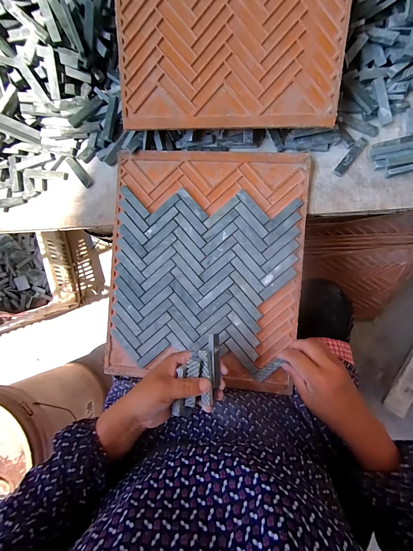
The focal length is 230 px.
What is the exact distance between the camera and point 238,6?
295mm

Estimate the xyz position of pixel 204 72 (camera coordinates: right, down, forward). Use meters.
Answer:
(-0.003, -0.276, 0.320)

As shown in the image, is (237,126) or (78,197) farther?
(78,197)

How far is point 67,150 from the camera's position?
0.390 metres

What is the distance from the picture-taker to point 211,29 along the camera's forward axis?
306 mm

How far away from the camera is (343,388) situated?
0.919 feet

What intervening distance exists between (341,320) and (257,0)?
1.607 feet

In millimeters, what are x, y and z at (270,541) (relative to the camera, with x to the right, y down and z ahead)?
(46, 191, 169)

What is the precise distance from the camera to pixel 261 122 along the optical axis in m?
0.328

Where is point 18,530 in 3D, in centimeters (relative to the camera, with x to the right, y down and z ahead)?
(-18.5, 25.0, 23.1)

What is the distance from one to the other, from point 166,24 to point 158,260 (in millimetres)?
314

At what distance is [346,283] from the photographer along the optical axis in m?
0.632

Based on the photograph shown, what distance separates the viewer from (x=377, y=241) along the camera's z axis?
555mm

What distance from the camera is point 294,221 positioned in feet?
1.156

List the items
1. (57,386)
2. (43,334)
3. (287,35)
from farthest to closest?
1. (43,334)
2. (57,386)
3. (287,35)

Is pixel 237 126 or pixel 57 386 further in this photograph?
pixel 57 386

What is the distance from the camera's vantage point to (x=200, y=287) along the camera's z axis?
0.377 m

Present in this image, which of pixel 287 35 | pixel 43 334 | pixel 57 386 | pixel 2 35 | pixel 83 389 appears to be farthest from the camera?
pixel 43 334

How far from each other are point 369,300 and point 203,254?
1.881 feet

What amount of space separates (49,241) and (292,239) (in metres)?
0.799

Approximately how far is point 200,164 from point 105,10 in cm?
24.7

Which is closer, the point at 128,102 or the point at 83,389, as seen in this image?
the point at 128,102

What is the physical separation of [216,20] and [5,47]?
0.313 meters
